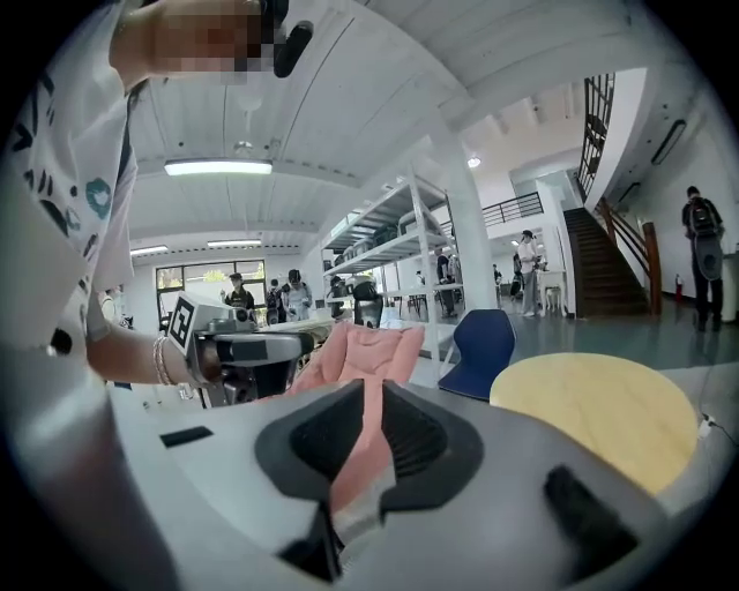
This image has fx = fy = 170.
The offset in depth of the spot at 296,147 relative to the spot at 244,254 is -2.81 metres.
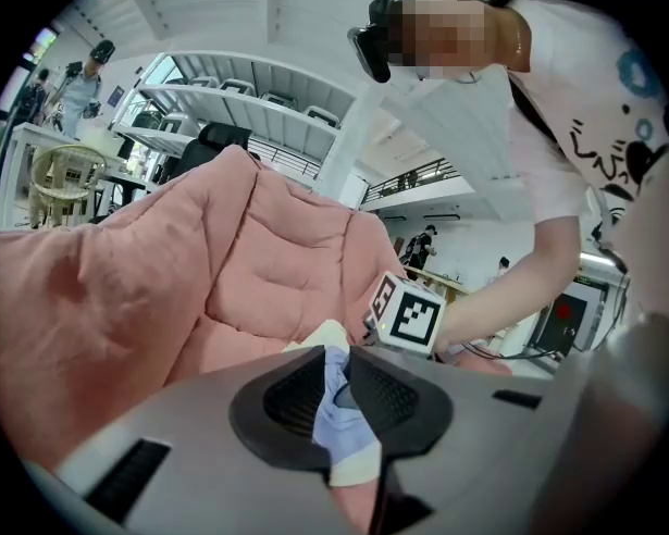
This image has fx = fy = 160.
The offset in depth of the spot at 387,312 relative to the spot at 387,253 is -0.36 metres.
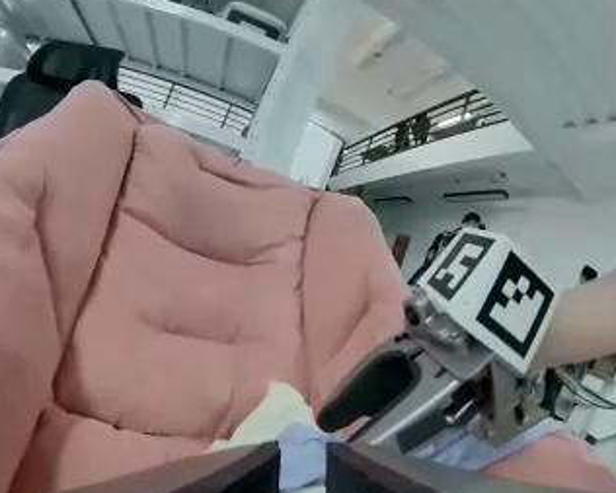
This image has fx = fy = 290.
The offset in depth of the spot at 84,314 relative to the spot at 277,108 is -1.24 metres.
